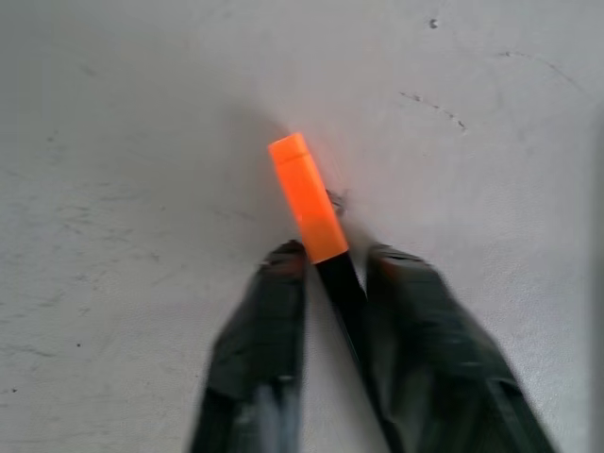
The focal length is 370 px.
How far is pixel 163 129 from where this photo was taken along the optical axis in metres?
0.092

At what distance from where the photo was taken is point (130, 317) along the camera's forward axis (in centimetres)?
10.0

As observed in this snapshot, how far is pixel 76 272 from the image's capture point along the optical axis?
98mm

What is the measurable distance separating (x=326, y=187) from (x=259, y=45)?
39 mm

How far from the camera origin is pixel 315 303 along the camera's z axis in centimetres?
10.2

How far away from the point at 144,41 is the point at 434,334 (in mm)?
92

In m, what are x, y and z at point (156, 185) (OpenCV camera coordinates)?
(-0.036, -0.010, 0.094)

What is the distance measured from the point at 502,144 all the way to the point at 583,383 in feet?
0.237

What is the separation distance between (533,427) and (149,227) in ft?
0.299

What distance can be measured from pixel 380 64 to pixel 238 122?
0.039m

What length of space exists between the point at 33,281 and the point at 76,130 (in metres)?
0.043

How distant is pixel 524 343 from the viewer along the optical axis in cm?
10.2

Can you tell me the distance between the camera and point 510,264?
0.325 feet

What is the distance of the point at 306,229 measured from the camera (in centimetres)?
9.1

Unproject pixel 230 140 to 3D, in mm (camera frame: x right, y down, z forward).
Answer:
(-17, -21, 93)

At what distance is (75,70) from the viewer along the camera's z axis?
90 mm

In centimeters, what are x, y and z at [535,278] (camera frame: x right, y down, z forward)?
(6.6, 1.5, 10.0)

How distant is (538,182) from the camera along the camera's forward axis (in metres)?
0.097
